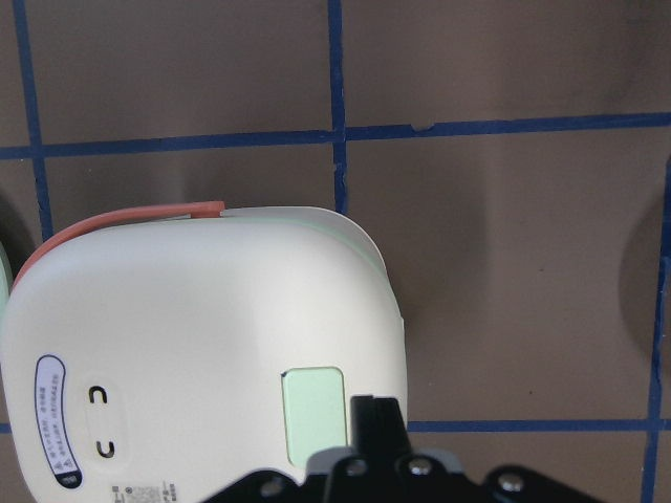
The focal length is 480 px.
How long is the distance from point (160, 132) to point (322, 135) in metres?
0.12

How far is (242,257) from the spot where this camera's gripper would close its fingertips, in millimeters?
85

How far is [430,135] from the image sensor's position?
1.176 ft

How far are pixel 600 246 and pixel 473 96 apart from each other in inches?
5.81

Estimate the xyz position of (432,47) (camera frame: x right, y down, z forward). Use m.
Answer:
(0.065, -0.144, 0.348)

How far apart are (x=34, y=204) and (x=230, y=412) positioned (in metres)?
0.29

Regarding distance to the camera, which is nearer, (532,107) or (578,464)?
(532,107)

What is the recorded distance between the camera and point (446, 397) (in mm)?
390

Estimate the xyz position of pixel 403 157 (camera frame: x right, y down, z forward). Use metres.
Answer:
(0.046, -0.068, 0.362)

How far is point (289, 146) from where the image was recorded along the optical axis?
36.6cm

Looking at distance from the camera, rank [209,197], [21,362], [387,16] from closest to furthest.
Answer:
1. [21,362]
2. [387,16]
3. [209,197]

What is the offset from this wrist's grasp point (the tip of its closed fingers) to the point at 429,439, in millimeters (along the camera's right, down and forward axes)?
(61, 97, 238)

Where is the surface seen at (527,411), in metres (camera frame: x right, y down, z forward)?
(0.149, 0.131, 0.388)

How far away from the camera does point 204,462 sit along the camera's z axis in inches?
8.11

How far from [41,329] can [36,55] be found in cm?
26.5

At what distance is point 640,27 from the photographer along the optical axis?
1.108ft

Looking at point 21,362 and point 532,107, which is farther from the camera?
point 532,107

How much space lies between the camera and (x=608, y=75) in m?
0.34

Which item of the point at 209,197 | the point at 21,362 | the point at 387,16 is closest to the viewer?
the point at 21,362

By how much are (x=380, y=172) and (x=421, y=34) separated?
102mm

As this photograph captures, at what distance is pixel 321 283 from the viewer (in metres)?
0.20

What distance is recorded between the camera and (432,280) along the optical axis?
1.233ft

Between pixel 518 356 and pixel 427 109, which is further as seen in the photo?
pixel 518 356

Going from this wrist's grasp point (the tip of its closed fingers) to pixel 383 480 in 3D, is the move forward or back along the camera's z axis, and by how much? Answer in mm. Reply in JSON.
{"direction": "back", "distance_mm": 50}

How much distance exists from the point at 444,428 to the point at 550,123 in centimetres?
25.1

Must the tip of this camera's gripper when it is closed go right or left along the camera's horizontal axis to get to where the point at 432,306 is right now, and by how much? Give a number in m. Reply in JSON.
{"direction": "right", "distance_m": 0.060}

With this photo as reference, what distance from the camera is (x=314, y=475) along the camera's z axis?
12.2cm
